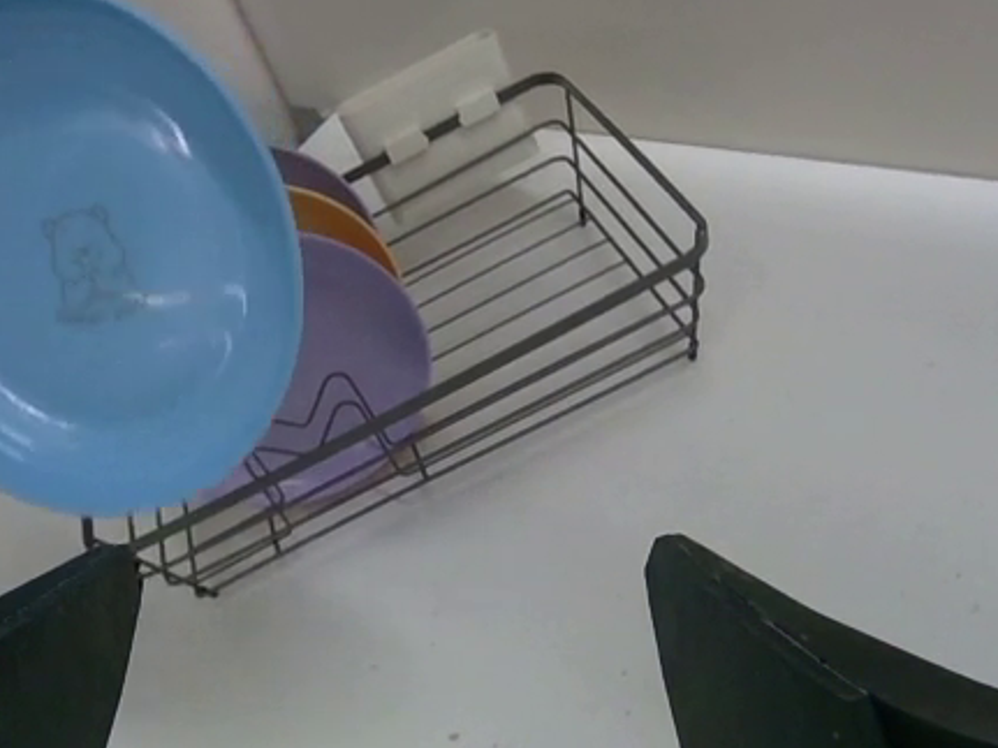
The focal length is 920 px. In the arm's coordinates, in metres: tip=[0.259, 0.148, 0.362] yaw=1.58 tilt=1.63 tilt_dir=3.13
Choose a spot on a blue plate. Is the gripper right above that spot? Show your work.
Blue plate: pixel (72, 295)
Spot straight below the gripper: below the image
Error right in the image: about -0.159 m
Error up in the image: about 0.199 m
Image right, in the arm's axes = (cos(yaw), sin(yaw)) = (cos(1.58), sin(1.58)) = (-0.009, 1.000)
Image up, in the arm's axes = (-sin(yaw), cos(yaw)) = (-1.000, -0.009)
Move = error right * image right + error up * image up = -0.159 * (-0.009, 1.000) + 0.199 * (-1.000, -0.009) = (-0.198, -0.161) m
New position = tip + move = (0.259, 0.148) + (-0.198, -0.161) = (0.061, -0.013) m
Distance to move = sqrt((-0.198)^2 + (-0.161)^2) = 0.255 m
Lined up (within 0.02 m)? 0.255 >= 0.02, so no
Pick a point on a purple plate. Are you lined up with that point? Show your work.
Purple plate: pixel (364, 341)
Spot straight below the gripper: below the image
Error right in the image: about -0.113 m
Error up in the image: about 0.340 m
Image right, in the arm's axes = (cos(yaw), sin(yaw)) = (cos(1.58), sin(1.58)) = (-0.009, 1.000)
Image up, in the arm's axes = (-sin(yaw), cos(yaw)) = (-1.000, -0.009)
Move = error right * image right + error up * image up = -0.113 * (-0.009, 1.000) + 0.340 * (-1.000, -0.009) = (-0.339, -0.116) m
New position = tip + move = (0.259, 0.148) + (-0.339, -0.116) = (-0.080, 0.032) m
Distance to move = sqrt((-0.339)^2 + (-0.116)^2) = 0.358 m
Lined up (within 0.02 m)? 0.358 >= 0.02, so no
